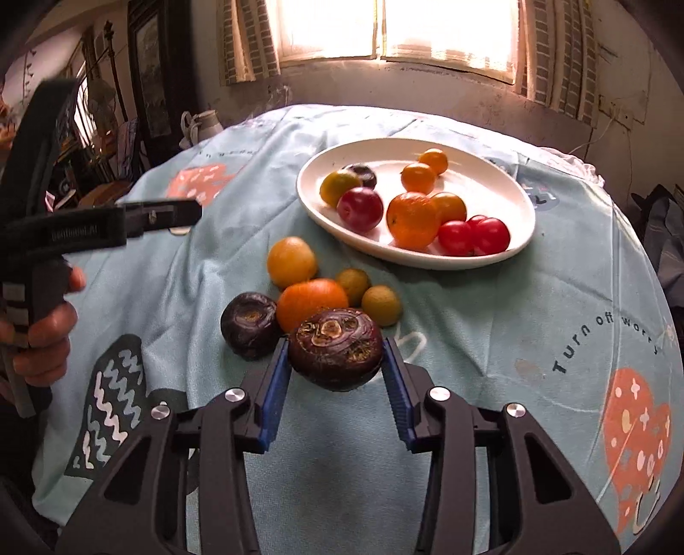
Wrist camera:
> which is nearer, the tablecloth at (491, 342) or the red plum at (359, 209)
A) the tablecloth
B) the red plum
A) the tablecloth
> What depth would a depth sensor at the camera report for the surface at (310, 422)?
A) 35.6 centimeters
B) 13.4 centimeters
C) 58.0 centimeters
D) 21.8 centimeters
B) 13.4 centimeters
> Depth reading at the surface at (440, 306)?
A) 17.1 centimeters
B) 25.8 centimeters
A) 17.1 centimeters
> Tell me how far it is between the red plum at (359, 209) and the tablecloth at (491, 342).
A) 59.8 centimeters
B) 122.3 centimeters
C) 14.3 centimeters
D) 29.3 centimeters
C) 14.3 centimeters
> Which has more distance from the camera: the surface at (521, 284) or the surface at (372, 354)?
A) the surface at (521, 284)
B) the surface at (372, 354)
A) the surface at (521, 284)
> Tell me the distance between the camera and the surface at (393, 390).
A) 8.9 centimeters
B) 13.4 centimeters
A) 8.9 centimeters
> Please determine how far apart the surface at (440, 306) and the surface at (521, 284) are.
A) 8.4 centimeters
B) 5.6 centimeters
C) 12.6 centimeters
D) 3.7 centimeters
A) 8.4 centimeters
